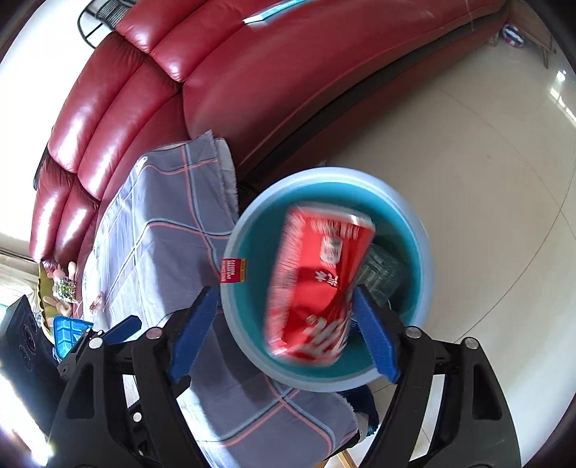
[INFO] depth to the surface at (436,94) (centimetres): 57
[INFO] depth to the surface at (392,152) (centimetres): 63
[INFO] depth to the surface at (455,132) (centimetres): 52
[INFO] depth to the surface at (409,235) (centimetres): 19
